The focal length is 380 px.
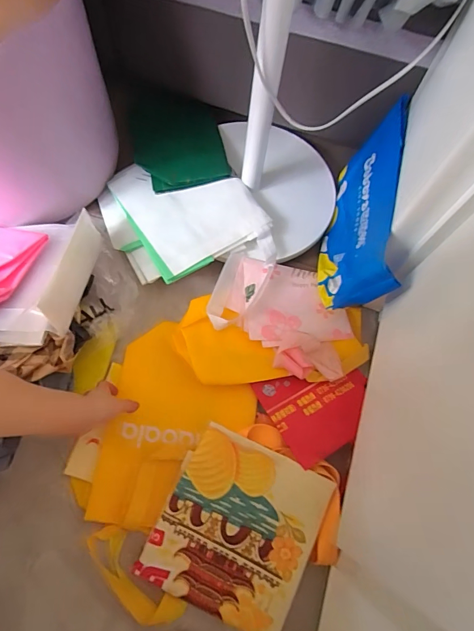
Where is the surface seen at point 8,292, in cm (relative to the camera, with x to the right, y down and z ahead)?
(-34.8, -3.5, 57.9)

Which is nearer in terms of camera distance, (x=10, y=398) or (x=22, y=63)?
(x=10, y=398)

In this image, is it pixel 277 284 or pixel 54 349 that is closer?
pixel 54 349

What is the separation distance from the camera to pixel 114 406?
20.28 inches

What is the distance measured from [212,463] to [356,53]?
65.0 centimetres

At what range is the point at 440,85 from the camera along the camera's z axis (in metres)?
0.533

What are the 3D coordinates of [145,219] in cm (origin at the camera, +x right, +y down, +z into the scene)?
(-16.5, -17.4, 68.9)

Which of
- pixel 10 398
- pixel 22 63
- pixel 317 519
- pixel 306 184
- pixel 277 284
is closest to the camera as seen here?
pixel 10 398

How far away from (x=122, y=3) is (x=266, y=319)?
2.011ft

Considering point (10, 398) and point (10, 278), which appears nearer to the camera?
point (10, 398)

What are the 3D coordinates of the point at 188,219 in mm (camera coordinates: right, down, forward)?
(-87, -173, 687)

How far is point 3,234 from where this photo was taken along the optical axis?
667 millimetres

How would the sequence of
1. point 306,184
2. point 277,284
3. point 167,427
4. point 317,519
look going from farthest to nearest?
point 306,184 → point 277,284 → point 167,427 → point 317,519

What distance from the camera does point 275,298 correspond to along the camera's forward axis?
0.671m

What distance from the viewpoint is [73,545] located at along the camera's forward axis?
584 mm

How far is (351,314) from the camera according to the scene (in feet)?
2.229

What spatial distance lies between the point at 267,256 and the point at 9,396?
17.59 inches

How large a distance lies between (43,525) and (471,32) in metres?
0.915

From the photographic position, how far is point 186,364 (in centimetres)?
62.5

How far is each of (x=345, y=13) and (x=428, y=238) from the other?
1.129 ft

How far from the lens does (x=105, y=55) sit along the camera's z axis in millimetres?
785

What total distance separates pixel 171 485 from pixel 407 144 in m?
0.625

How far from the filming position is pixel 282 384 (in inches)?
24.94
